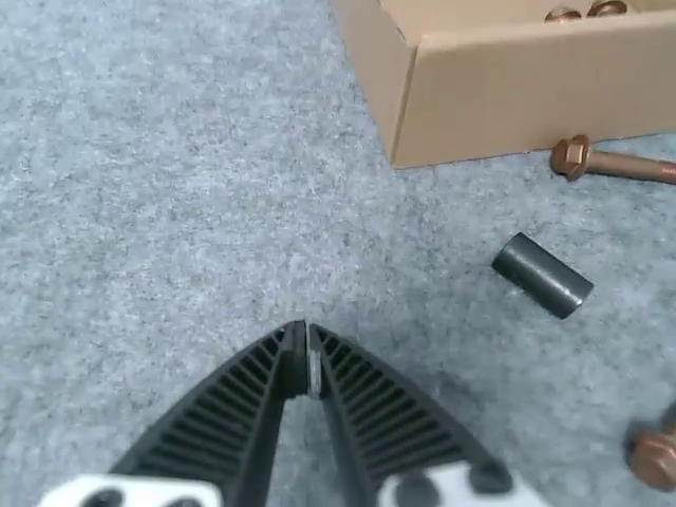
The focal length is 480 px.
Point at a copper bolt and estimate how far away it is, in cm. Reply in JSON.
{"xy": [574, 157], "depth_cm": 21.4}
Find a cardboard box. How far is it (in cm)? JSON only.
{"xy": [463, 78], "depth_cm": 18.4}
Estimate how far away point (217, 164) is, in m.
0.22
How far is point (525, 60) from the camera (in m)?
0.18
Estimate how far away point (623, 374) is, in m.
0.18
